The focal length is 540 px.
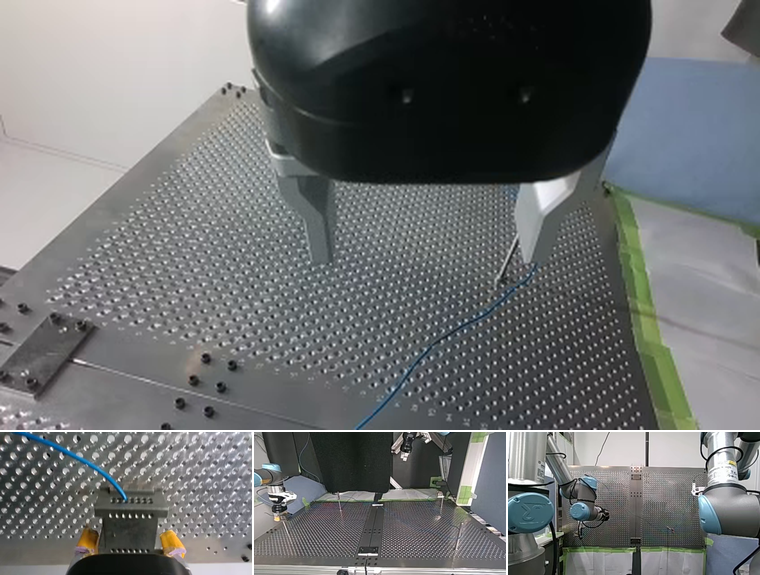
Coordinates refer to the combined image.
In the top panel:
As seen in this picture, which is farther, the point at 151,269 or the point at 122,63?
the point at 122,63

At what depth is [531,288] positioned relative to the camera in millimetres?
811

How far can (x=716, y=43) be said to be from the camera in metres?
1.53

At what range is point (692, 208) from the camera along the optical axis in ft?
3.71

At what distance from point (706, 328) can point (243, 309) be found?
68.4 centimetres

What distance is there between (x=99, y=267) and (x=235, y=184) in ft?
0.83

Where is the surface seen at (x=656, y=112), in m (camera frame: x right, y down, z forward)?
(0.659, -0.293, 1.332)

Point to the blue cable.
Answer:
(465, 325)

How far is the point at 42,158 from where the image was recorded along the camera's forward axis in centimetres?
193.9

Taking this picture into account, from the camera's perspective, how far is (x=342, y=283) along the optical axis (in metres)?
0.74

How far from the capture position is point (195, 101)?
5.654 ft

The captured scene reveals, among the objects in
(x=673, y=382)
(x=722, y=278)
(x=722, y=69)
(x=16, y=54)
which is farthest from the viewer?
(x=16, y=54)

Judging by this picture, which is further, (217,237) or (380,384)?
(217,237)

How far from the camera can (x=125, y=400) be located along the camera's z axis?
0.55 m

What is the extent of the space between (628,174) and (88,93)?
1639 millimetres

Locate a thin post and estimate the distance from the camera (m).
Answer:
(508, 264), 0.801 m

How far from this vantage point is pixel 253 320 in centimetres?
66.1

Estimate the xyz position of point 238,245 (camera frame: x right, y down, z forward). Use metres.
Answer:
(-0.205, 0.018, 0.760)

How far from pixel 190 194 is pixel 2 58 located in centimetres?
141.5
